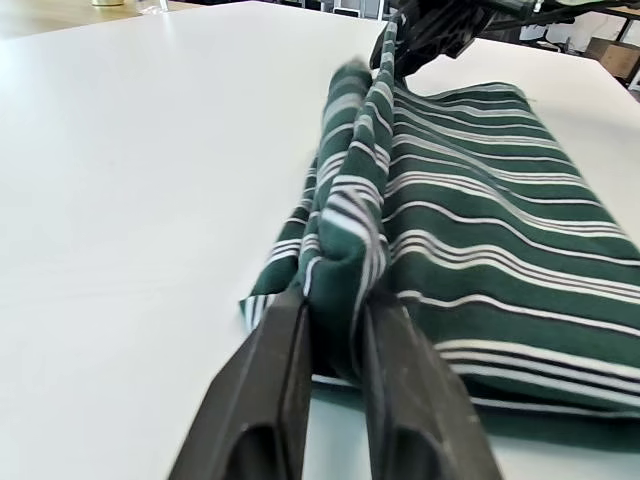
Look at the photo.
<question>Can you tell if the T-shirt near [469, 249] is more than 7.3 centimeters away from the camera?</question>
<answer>Yes</answer>
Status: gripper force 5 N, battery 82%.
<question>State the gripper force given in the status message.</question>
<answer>The gripper force is 5 N.</answer>
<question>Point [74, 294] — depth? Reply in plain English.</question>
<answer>That's 12 centimeters.</answer>
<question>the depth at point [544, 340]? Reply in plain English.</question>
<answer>Depth: 11 centimeters.</answer>
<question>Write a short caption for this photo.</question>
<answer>Robot grippers hold up part of a green striped cloth on a table.</answer>
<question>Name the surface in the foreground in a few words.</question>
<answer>A smooth white tabletop.</answer>
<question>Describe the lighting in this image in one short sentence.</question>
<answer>The scene is brightly lit, with the tabletop looking washed out in places.</answer>
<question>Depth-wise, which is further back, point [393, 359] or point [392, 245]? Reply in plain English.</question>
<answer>Point [392, 245] sits farther back.</answer>
